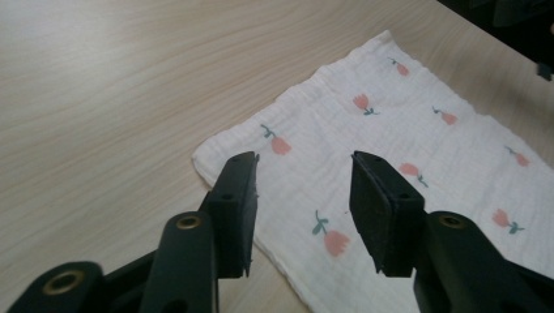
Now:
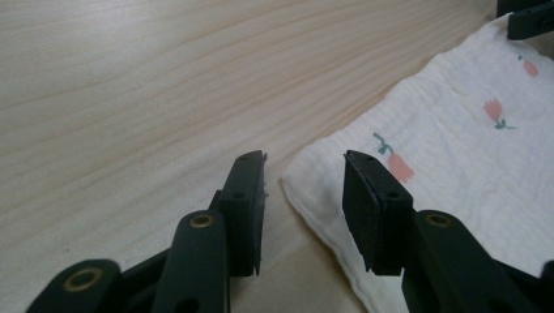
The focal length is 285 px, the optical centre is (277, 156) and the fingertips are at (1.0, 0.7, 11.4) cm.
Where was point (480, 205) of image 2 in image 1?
[338, 166]
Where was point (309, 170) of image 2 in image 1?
[210, 150]
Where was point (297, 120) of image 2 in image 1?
[206, 121]
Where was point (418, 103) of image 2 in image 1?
[301, 102]
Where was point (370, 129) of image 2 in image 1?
[258, 122]
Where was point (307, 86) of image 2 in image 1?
[216, 98]
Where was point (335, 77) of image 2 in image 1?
[237, 90]
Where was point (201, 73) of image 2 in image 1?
[139, 96]
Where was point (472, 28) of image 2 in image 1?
[357, 43]
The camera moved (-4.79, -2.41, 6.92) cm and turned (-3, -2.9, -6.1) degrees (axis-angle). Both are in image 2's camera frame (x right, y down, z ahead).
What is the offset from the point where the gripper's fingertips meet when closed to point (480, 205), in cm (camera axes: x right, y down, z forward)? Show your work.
Match in image 1: (338, 166)
Lens distortion: small
Corrected for the turn = (338, 166) rotated by (3, 2.9, 6.1) degrees = (353, 158)
Shift in x = 353 − 480 = -127 px
Pixels from centre = 353 − 277 = 76 px
Depth = (focal length × move right − pixels from centre × move ahead) / shift = (285 × (-4.79) − 76 × 6.92) / (-127) = (-1365.15 − 525.92) / (-127) = -1891.07 / (-127) = 14.9 cm
Right of the camera = (x − centre x) × depth / focal length = (480 − 277) × 14.9 / 285 = 10.6 cm
Down from the camera = (y − centre y) × depth / focal length = (205 − 156) × 14.9 / 285 = 2.6 cm
Offset = (right, down, depth) − fingertips = (10.6, 2.6, 14.9) − (1.0, 0.7, 11.4) = (9.6, 1.9, 3.5) cm
Between the fingers? no
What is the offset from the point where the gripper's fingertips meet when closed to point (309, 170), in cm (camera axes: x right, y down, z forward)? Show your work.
Match in image 1: (210, 150)
Lens distortion: small
Corrected for the turn = (210, 150) rotated by (3, 2.9, 6.1) degrees = (227, 129)
Shift in x = 227 − 309 = -82 px
Pixels from centre = 227 − 277 = -50 px
Depth = (focal length × move right − pixels from centre × move ahead) / shift = (285 × (-4.79) − (-50) × 6.92) / (-82) = (-1365.15 − (-346)) / (-82) = -1019.15 / (-82) = 12.4 cm
Right of the camera = (x − centre x) × depth / focal length = (309 − 277) × 12.4 / 285 = 1.4 cm
Down from the camera = (y − centre y) × depth / focal length = (170 − 156) × 12.4 / 285 = 0.6 cm
Offset = (right, down, depth) − fingertips = (1.4, 0.6, 12.4) − (1.0, 0.7, 11.4) = (0.4, -0.1, 1.0) cm
Between the fingers? maybe
